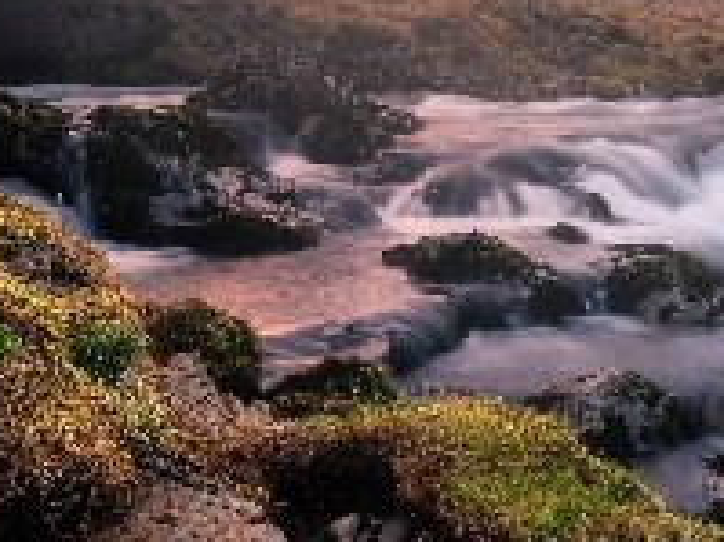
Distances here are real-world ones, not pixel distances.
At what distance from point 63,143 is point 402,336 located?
9.18 m

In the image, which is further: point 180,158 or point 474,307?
point 180,158

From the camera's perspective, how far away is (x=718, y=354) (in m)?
23.2

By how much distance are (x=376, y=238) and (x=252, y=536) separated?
62.6 ft

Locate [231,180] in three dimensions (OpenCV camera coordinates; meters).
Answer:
(-2.73, -1.94, 32.11)

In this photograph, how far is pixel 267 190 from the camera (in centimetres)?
3181

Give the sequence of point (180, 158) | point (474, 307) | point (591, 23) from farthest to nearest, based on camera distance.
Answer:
point (591, 23) → point (180, 158) → point (474, 307)

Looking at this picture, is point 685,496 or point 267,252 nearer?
point 685,496

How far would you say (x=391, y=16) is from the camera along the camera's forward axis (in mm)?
59703

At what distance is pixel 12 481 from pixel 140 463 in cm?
139

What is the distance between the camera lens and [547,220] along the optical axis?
3432cm

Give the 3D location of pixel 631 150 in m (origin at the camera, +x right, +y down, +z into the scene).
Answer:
(7.55, -3.38, 40.86)

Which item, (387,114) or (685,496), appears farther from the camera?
(387,114)

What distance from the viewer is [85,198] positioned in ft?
94.4

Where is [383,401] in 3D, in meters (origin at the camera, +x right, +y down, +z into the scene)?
(0.27, 1.51, 17.19)

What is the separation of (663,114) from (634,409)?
1250 inches

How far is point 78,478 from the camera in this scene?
472 inches

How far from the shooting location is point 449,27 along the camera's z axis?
195ft

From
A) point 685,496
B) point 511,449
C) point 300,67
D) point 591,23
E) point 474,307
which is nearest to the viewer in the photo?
point 511,449

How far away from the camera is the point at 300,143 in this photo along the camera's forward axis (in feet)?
124

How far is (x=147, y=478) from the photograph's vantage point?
12.6 meters

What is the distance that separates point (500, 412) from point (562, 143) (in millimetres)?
25805

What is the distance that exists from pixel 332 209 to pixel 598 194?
755 cm
